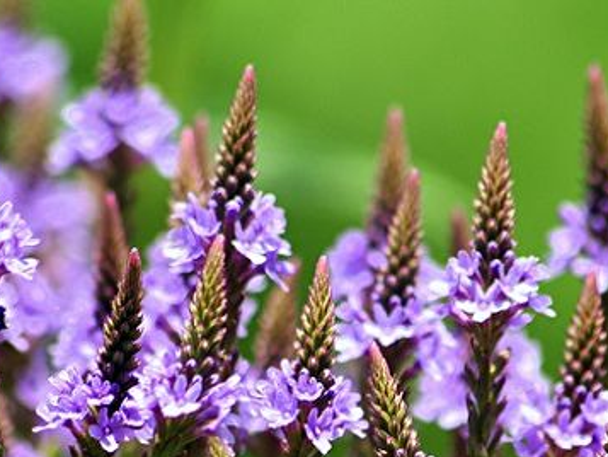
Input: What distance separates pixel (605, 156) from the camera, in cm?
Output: The camera is 62.7 cm from pixel (605, 156).
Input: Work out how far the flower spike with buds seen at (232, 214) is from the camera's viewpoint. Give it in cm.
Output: Roughly 57.7 cm from the viewpoint.
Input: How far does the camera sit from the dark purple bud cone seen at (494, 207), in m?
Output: It's about 0.565 m away.
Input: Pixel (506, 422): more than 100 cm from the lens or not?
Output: no
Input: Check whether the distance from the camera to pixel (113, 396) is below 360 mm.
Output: no
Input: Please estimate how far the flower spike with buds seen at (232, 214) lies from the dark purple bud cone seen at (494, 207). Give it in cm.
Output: Best guess: 5.3 cm.
